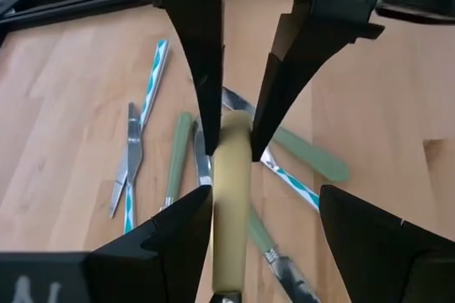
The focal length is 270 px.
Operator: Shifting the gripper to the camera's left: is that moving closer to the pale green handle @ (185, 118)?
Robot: yes
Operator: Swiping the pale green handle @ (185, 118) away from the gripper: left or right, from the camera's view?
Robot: left
